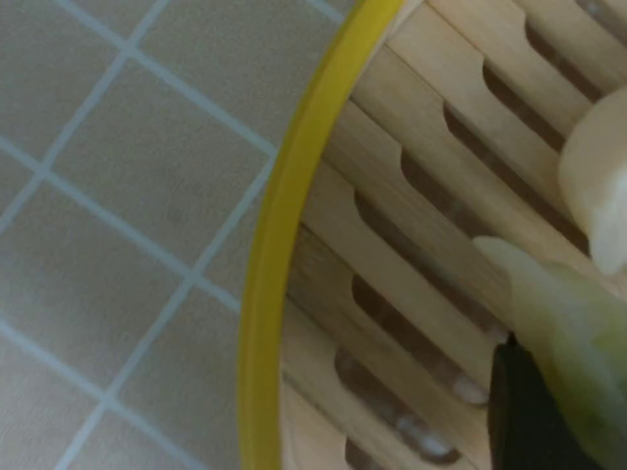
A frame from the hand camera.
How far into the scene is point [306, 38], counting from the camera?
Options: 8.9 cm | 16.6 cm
16.6 cm
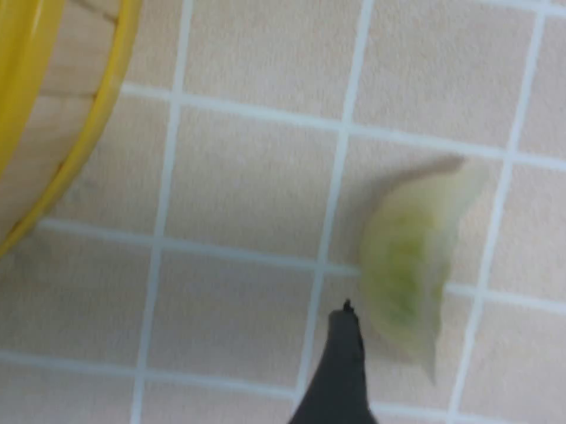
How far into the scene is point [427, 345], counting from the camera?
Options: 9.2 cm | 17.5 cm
17.5 cm
